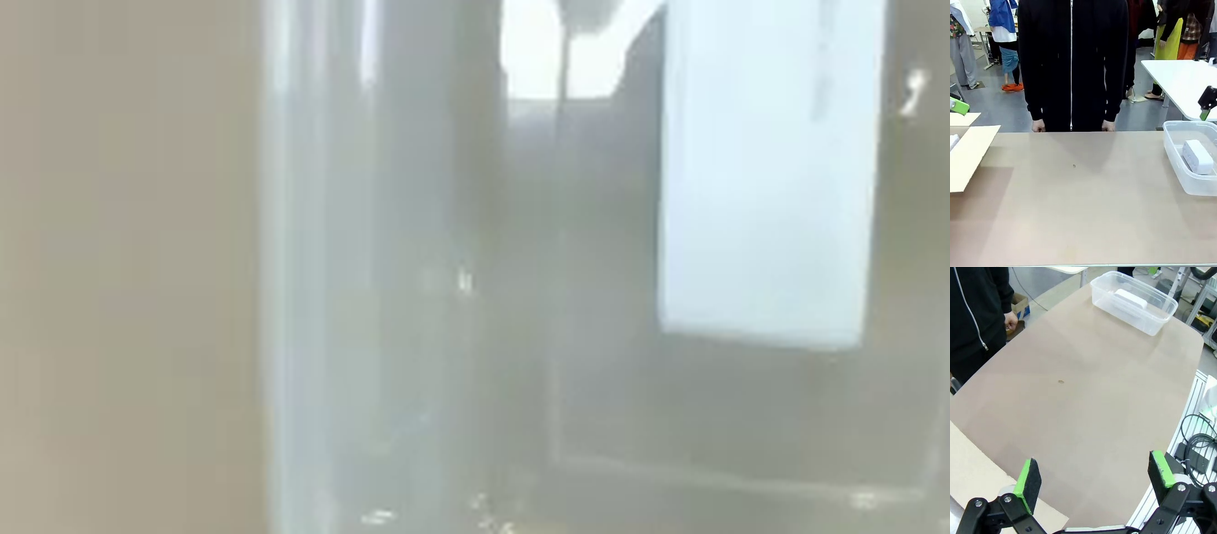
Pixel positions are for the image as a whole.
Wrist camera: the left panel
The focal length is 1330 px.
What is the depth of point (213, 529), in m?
0.416
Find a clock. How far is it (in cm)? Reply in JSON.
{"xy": [783, 49], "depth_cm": 28.0}
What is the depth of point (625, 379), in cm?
38.1
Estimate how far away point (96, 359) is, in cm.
40.7
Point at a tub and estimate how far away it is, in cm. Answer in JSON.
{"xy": [357, 267], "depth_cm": 30.3}
